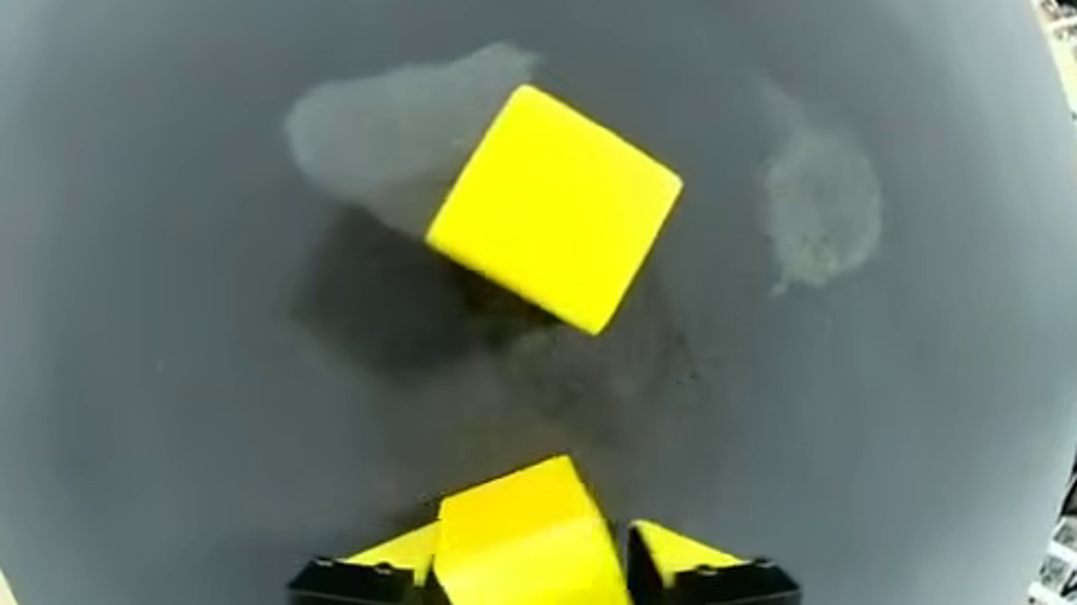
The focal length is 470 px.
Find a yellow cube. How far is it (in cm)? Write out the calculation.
Position in the image: (557, 209)
Edges: (471, 160), (641, 259)
Apparent size = sqrt((641 - 471)^2 + (259 - 160)^2) = 197 px
Actual size ≈ 2.9 cm
Depth = focal length * actual size / apparent size = 470 * 2.9 / 197 = 6.9 cm
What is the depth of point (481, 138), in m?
0.094
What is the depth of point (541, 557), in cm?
7.6
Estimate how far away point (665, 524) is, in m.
0.113
